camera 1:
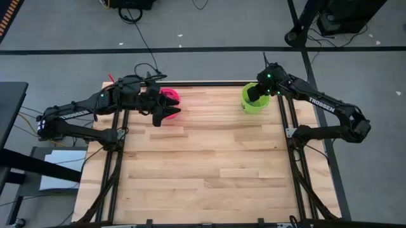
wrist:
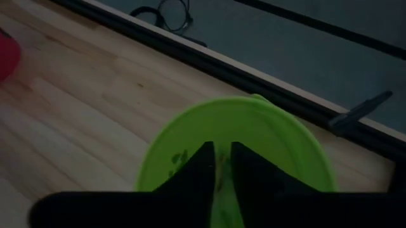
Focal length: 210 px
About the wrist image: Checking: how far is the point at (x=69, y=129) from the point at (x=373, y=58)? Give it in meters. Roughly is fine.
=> 1.58
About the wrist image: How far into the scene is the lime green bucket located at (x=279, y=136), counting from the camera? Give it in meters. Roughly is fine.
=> 0.17
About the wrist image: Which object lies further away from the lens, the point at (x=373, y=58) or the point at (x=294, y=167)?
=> point at (x=373, y=58)
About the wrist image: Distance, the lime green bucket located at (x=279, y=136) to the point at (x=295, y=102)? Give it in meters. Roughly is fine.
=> 0.13
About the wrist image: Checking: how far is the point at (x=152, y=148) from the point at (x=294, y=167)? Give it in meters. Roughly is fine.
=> 0.11
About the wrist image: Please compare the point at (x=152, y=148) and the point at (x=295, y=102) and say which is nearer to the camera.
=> point at (x=152, y=148)
